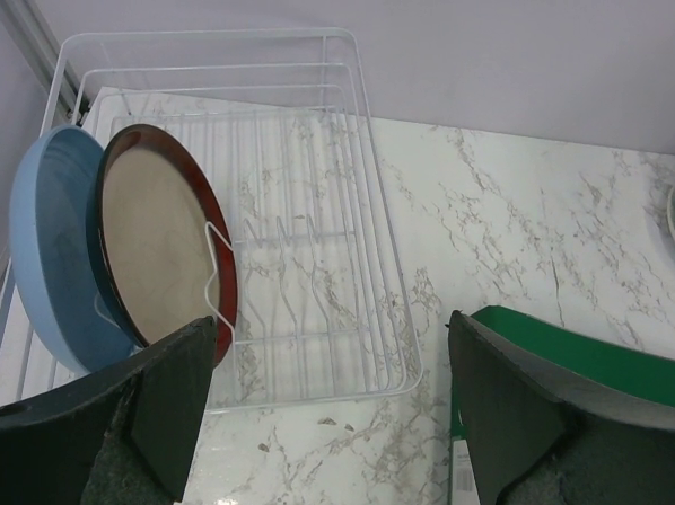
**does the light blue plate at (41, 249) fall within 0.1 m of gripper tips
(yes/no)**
no

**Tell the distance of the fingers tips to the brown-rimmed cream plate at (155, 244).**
Distance is 0.242 m.

